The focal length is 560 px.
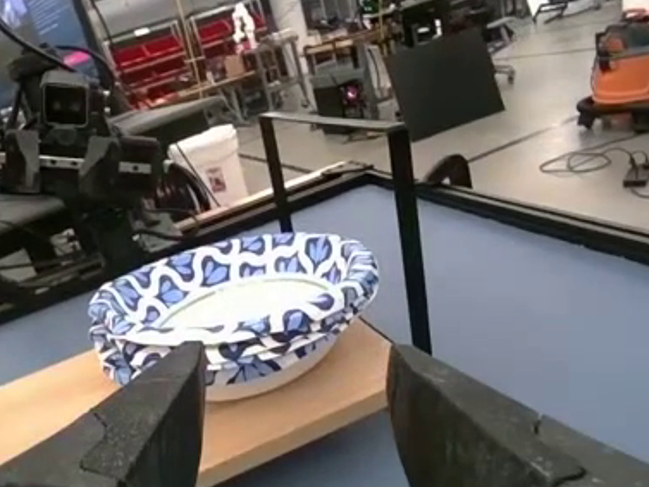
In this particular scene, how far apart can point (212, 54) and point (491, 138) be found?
2325 mm

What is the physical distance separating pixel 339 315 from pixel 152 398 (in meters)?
0.24

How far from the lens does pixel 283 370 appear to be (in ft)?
1.04

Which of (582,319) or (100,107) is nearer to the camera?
(582,319)

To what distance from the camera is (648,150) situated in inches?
136.15

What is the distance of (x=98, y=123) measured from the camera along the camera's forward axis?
1.889 ft

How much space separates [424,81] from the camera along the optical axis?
14.207 ft

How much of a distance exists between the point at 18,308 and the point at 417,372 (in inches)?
29.90

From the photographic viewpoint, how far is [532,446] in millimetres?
68

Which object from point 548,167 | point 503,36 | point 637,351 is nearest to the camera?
point 637,351

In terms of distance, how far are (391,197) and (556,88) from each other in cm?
459.6

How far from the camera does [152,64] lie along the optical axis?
14.748ft

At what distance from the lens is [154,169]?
0.58 meters

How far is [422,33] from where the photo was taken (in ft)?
15.57

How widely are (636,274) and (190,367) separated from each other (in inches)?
17.12

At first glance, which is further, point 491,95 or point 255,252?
point 491,95

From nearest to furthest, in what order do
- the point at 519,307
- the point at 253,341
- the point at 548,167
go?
the point at 253,341, the point at 519,307, the point at 548,167

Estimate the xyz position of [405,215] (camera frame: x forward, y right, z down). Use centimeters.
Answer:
(28.9, 3.9, -1.3)

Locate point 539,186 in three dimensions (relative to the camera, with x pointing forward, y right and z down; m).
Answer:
(3.349, 1.192, -0.314)

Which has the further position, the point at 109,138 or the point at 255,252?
the point at 109,138

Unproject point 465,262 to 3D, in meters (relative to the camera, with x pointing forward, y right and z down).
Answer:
(0.524, 0.125, 0.018)

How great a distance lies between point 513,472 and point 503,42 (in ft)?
19.32

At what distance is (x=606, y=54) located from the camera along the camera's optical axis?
3843 millimetres
